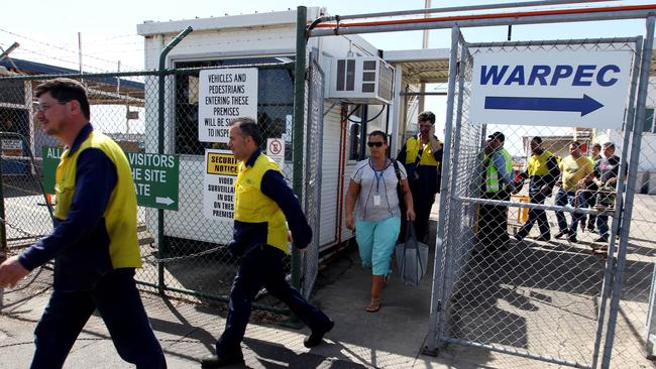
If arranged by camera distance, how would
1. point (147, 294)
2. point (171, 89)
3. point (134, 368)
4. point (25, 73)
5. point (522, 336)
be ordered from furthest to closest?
1. point (25, 73)
2. point (171, 89)
3. point (147, 294)
4. point (522, 336)
5. point (134, 368)

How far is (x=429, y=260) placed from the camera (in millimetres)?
6570

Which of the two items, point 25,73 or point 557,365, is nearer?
point 557,365

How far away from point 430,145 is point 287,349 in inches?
126

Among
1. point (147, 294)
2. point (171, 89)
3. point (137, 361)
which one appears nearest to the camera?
point (137, 361)

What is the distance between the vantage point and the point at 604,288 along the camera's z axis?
303 cm

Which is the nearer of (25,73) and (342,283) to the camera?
(342,283)

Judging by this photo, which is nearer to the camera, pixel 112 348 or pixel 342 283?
pixel 112 348

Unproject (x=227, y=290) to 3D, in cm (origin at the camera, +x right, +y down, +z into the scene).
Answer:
(-116, 123, 505)

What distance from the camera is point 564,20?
299 centimetres

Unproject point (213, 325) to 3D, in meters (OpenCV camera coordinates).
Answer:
(-1.07, 1.31, 4.09)

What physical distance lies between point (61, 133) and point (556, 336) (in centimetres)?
426

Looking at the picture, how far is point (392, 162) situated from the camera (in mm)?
4523

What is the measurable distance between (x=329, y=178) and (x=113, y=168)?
390 cm

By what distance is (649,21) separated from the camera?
2752 mm

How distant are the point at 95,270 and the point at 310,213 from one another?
2169mm

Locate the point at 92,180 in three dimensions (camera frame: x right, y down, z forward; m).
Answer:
(-1.18, -0.02, 2.19)

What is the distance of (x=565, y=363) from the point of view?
3.16m

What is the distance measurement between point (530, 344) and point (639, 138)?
199 centimetres

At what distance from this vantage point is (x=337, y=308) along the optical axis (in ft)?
15.0

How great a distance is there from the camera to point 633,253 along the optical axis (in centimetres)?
715

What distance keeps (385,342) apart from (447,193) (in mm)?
1429

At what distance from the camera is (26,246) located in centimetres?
635
